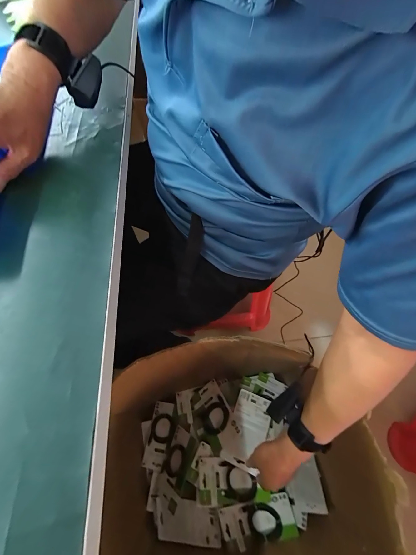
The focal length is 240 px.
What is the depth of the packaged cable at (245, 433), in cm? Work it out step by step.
Edge pixels: (254, 393), (236, 466)
Real size ≈ 20.8 cm
Size in the image = √((254 − 236)² + (466 − 393)²) = 75 px
Distance from the camera = focal length × real size ÷ size in the image = 240 × 20.8 ÷ 75 = 66.6 cm
